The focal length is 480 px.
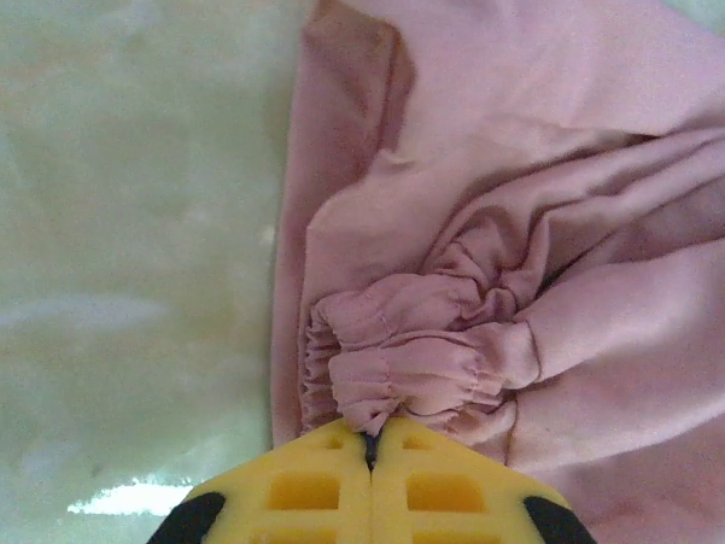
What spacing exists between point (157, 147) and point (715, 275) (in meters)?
0.13

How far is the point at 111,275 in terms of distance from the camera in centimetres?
8.7

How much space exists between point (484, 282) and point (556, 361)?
24mm

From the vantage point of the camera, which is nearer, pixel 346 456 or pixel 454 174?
pixel 346 456

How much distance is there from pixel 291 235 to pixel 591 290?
0.07 metres

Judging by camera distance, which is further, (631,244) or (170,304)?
(631,244)

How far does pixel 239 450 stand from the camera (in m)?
0.10

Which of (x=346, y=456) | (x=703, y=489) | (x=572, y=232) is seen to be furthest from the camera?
(x=703, y=489)

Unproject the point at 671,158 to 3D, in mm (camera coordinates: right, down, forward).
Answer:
(88, -32, 132)

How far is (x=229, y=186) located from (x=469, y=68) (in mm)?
57

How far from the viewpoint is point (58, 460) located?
8.8cm

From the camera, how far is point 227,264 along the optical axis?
0.315 ft

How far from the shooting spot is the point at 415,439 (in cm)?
8.1

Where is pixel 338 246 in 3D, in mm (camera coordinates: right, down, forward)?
(-5, -6, 104)

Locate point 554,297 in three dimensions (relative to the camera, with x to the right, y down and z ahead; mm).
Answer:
(45, 6, 110)

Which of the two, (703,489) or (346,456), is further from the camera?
(703,489)

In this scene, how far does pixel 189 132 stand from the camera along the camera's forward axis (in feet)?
0.29

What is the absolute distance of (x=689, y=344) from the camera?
0.11 m

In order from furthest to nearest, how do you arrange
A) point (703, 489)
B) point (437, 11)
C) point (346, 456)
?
1. point (703, 489)
2. point (437, 11)
3. point (346, 456)

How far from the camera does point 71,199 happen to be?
0.08m

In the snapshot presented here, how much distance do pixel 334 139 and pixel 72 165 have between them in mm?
49

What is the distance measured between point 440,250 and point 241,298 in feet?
0.15

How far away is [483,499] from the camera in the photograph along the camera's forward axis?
65mm
